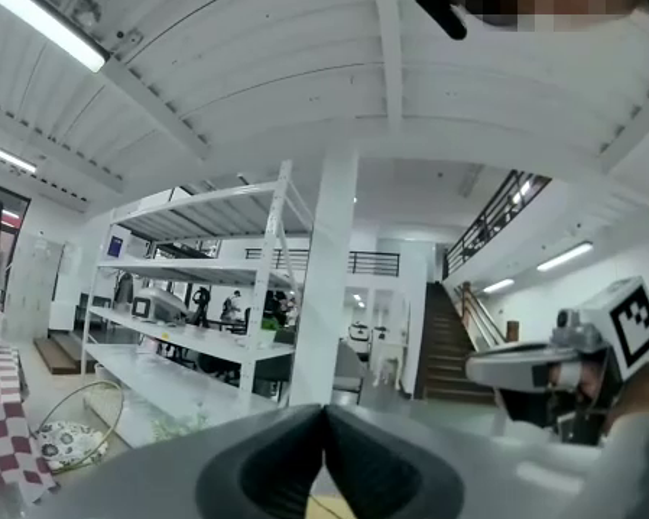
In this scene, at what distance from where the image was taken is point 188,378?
1.375 meters

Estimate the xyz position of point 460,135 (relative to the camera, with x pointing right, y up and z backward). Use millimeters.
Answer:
(1098, 1054, -1561)

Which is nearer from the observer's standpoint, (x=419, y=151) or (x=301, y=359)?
(x=301, y=359)

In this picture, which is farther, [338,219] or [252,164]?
[252,164]

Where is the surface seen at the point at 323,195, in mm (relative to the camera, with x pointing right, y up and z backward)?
(-9, 453, -1549)

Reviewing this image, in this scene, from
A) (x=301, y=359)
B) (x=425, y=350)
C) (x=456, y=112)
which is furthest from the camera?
(x=425, y=350)

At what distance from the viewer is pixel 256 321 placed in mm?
890

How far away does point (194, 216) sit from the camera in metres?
1.502

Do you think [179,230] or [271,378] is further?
[179,230]

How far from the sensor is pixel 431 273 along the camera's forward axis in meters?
7.253

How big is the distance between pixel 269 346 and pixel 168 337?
0.576m

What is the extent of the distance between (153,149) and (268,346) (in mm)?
2758

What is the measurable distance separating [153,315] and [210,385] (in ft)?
2.182

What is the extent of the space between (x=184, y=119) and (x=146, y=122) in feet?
1.548

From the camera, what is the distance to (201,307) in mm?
1965

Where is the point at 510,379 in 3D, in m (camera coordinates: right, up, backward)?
(0.150, -0.088, -0.125)

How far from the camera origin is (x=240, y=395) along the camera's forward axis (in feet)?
2.596

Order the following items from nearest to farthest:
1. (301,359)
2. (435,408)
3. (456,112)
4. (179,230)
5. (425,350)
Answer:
1. (301,359)
2. (456,112)
3. (179,230)
4. (435,408)
5. (425,350)

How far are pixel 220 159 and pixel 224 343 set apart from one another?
6.413 feet

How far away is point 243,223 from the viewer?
63.03 inches

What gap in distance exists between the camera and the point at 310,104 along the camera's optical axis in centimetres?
169.3

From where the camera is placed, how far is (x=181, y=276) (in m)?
1.619

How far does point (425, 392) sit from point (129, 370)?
135.40 inches
